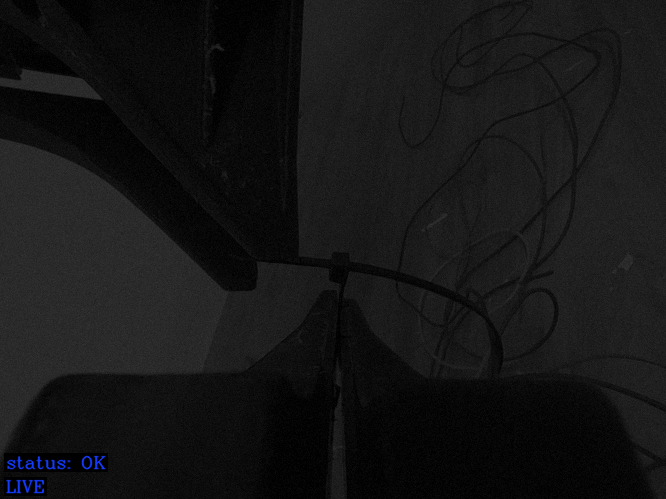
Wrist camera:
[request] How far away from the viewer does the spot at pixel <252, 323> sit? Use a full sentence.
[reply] From the viewpoint of this photo, the spot at pixel <252, 323> is 510 mm away.
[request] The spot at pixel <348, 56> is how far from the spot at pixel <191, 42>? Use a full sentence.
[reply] The straight-line distance between the spot at pixel <191, 42> and the spot at pixel <348, 56> is 675 mm.
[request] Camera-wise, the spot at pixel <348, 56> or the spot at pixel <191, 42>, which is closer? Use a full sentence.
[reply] The nearer to the camera, of the spot at pixel <348, 56> and the spot at pixel <191, 42>, is the spot at pixel <191, 42>.
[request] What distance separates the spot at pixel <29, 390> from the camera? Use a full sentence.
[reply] Along the camera's viewing axis, the spot at pixel <29, 390> is 473 mm out.
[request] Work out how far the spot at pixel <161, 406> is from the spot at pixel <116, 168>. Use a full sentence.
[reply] The spot at pixel <161, 406> and the spot at pixel <116, 168> sit about 139 mm from each other.
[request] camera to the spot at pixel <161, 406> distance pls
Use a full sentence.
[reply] As far as I can tell, the spot at pixel <161, 406> is 33 mm from the camera.
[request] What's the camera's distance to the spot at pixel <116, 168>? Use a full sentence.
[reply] From the viewpoint of this photo, the spot at pixel <116, 168> is 146 mm away.
